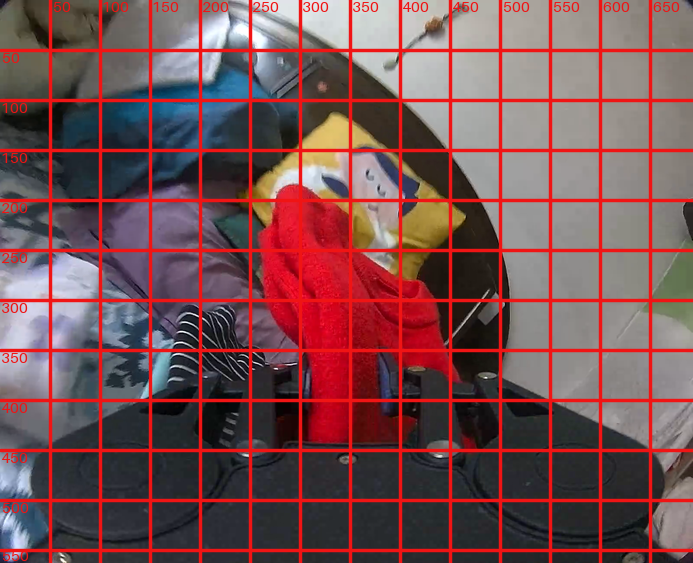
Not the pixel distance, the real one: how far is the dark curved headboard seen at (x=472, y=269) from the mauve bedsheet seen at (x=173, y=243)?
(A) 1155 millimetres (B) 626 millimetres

B

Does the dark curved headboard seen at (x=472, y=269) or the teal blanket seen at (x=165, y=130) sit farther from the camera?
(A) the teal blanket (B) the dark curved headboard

B

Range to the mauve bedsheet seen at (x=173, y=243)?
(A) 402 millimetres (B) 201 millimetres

A

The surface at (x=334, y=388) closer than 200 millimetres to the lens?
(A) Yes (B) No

A

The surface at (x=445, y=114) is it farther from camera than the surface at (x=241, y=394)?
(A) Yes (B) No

A

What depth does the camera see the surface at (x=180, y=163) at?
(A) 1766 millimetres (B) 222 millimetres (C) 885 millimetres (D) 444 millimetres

D

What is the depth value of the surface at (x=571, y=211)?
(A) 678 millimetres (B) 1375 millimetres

A

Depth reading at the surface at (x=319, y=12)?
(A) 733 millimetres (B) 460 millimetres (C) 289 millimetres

A

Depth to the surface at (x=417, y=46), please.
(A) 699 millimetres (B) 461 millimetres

A

